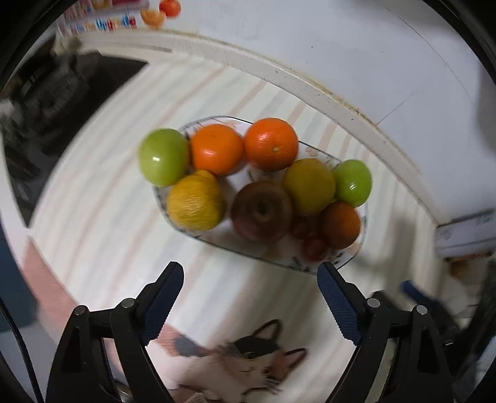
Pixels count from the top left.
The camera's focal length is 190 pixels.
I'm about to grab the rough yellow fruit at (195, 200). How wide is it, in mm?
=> 56 mm
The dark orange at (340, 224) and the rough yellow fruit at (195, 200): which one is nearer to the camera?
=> the rough yellow fruit
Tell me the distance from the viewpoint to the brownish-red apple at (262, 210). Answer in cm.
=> 16.8 cm
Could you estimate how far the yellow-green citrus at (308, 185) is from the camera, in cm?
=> 18.6 cm
